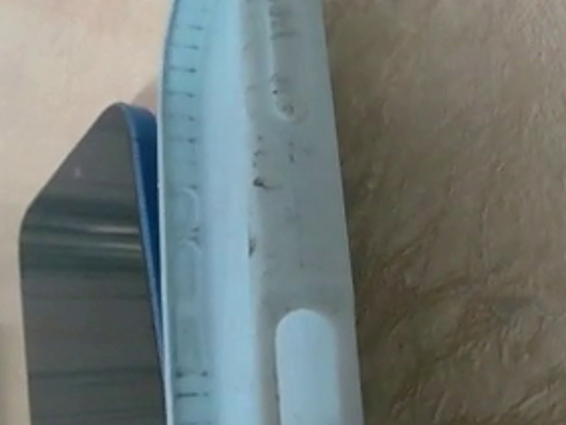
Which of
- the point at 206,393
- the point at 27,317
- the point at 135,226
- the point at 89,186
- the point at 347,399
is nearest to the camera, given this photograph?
the point at 347,399

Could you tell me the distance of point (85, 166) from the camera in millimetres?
194

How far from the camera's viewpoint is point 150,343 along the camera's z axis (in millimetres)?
162

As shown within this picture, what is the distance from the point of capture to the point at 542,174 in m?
0.102

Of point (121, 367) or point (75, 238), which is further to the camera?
point (75, 238)

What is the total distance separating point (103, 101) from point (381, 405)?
132 millimetres

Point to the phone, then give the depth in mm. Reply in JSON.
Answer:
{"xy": [87, 405], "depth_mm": 181}

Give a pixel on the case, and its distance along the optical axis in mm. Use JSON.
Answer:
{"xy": [278, 204], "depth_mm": 83}

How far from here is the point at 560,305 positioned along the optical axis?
0.317ft

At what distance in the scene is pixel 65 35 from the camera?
0.250 m

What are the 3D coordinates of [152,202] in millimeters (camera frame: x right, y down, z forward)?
(-27, -2, 168)

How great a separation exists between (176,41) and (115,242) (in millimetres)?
47

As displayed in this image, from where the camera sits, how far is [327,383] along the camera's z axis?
0.253ft

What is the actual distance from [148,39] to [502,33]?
11.2 cm

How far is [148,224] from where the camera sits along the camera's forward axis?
166 millimetres

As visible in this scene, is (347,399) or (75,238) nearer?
(347,399)

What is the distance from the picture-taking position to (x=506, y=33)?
112mm

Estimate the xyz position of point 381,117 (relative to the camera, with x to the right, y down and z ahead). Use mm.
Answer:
(16, -15, 129)

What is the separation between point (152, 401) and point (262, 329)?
88 millimetres
